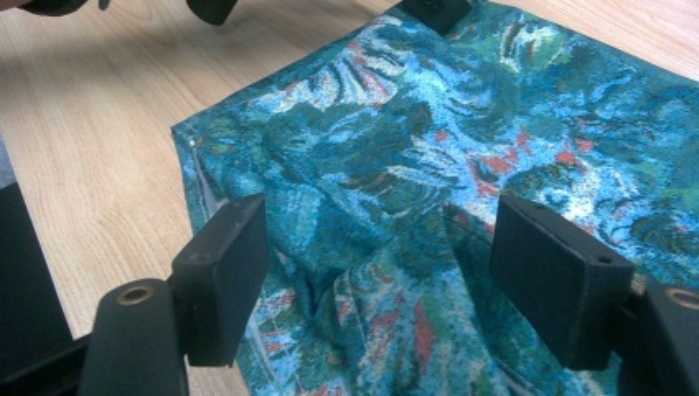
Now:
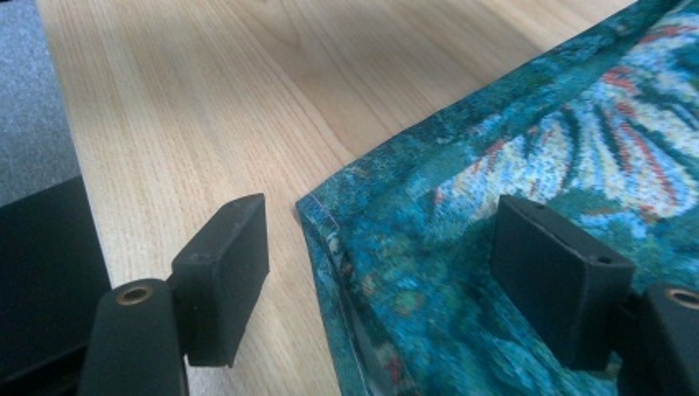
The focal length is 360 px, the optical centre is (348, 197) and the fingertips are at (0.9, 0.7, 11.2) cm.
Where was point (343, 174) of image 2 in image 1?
[204, 110]
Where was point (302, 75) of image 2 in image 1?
[174, 62]
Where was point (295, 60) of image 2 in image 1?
[170, 55]
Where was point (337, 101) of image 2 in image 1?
[198, 76]
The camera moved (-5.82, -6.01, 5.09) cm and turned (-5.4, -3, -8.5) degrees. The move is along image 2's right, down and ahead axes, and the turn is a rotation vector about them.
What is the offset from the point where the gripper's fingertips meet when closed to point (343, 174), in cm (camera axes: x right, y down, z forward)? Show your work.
Same point in image 1: (204, 110)
Lens distortion: small
With the camera's turn undone = (204, 110) rotated by (5.4, 3, 8.5) degrees = (238, 56)
Shift in y = 56 - 174 = -118 px
Pixels from centre = 56 - 197 = -141 px
Depth = (focal length * move down - pixels from centre * move ahead) / shift = (360 * (-6.01) - (-141) * 5.09) / (-118) = (-2163.6 - (-717.69)) / (-118) = -1445.91 / (-118) = 12.3 cm
Right of the camera = (x - centre x) * depth / focal length = (343 - 348) * 12.3 / 360 = -0.2 cm
Down from the camera = (y - centre y) * depth / focal length = (174 - 197) * 12.3 / 360 = -0.8 cm
Offset = (right, down, depth) - fingertips = (-0.2, -0.8, 12.3) - (0.9, 0.7, 11.2) = (-1.1, -1.5, 1.1) cm
Would the fingertips close on that exact spot? maybe
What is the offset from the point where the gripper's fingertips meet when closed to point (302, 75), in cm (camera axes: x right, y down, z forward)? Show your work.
Same point in image 1: (174, 62)
Lens distortion: small
With the camera's turn undone = (174, 62) rotated by (5.4, 3, 8.5) degrees = (214, 2)
Shift in x = 214 - 302 = -88 px
Pixels from centre = 214 - 348 = -134 px
Depth = (focal length * move right - pixels from centre * move ahead) / shift = (360 * (-5.82) - (-134) * 5.09) / (-88) = (-2095.2 - (-682.06)) / (-88) = -1413.14 / (-88) = 16.1 cm
Right of the camera = (x - centre x) * depth / focal length = (302 - 348) * 16.1 / 360 = -2.1 cm
Down from the camera = (y - centre y) * depth / focal length = (75 - 197) * 16.1 / 360 = -5.5 cm
Offset = (right, down, depth) - fingertips = (-2.1, -5.5, 16.1) - (0.9, 0.7, 11.2) = (-3.0, -6.2, 4.9) cm
Would the fingertips close on that exact spot? no
